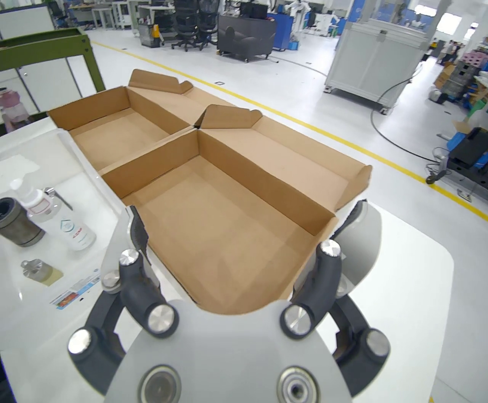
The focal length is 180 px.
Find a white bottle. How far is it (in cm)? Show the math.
Location: (46, 211)
Opposite edges: (40, 227), (61, 201)
Size in the image = √((61 − 40)² + (227 − 201)²) = 33 px
Real size ≈ 4.2 cm
Distance = focal length × real size / size in the image = 180 × 4.2 / 33 = 22.9 cm
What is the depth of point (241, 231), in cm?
32.0
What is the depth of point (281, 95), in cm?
228.8
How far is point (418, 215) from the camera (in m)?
1.146
